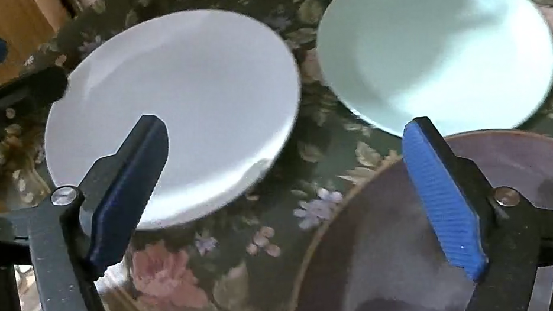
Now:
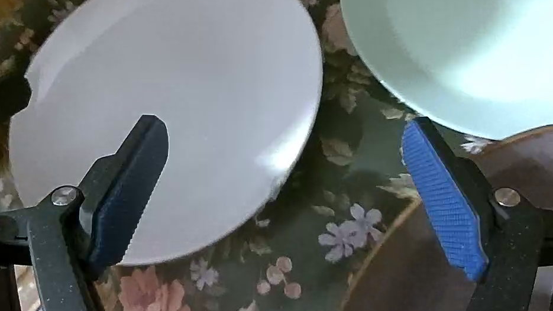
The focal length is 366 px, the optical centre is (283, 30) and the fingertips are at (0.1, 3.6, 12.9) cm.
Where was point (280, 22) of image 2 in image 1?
[269, 59]
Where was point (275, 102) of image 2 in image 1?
[260, 115]
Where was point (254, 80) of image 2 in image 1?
[247, 101]
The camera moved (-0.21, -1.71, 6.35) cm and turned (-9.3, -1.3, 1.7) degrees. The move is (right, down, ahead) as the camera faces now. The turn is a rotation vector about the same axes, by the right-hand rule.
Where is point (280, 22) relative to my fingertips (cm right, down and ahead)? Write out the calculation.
Match in image 1: (269, 59)
Lens distortion: small
With the camera's turn undone = (269, 59) rotated by (9.3, 1.3, -1.7) degrees = (277, 0)
Disparity in y = 0 - 22 = -22 px
Pixels from centre = 0 - 30 = -30 px
Depth = (focal length × move down - pixels from centre × move ahead) / disparity = (366 × (-1.71) - (-30) × 6.35) / (-22) = (-625.86 - (-190.5)) / (-22) = -435.36 / (-22) = 19.8 cm
Right of the camera = (x - centre x) × depth / focal length = (280 - 283) × 19.8 / 366 = -0.2 cm
Down from the camera = (y - centre y) × depth / focal length = (22 - 30) × 19.8 / 366 = -0.4 cm
From the fingertips = (right, down, depth) - fingertips = (-0.2, -0.4, 19.8) - (0.1, 3.6, 12.9) = (-0.3, -4.0, 6.9) cm
Between the fingers? no
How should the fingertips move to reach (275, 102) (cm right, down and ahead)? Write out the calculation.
Match in image 1: (260, 115)
Lens distortion: small
With the camera's turn undone = (260, 115) rotated by (9.3, 1.3, -1.7) degrees = (270, 55)
Disparity in y = 55 - 102 = -47 px
Pixels from centre = 55 - 30 = 25 px
Depth = (focal length × move down - pixels from centre × move ahead) / disparity = (366 × (-1.71) - 25 × 6.35) / (-47) = (-625.86 - 158.75) / (-47) = -784.61 / (-47) = 16.7 cm
Right of the camera = (x - centre x) × depth / focal length = (275 - 283) × 16.7 / 366 = -0.4 cm
Down from the camera = (y - centre y) × depth / focal length = (102 - 30) × 16.7 / 366 = 3.3 cm
From the fingertips = (right, down, depth) - fingertips = (-0.4, 3.3, 16.7) - (0.1, 3.6, 12.9) = (-0.5, -0.3, 3.8) cm
Between the fingers? no
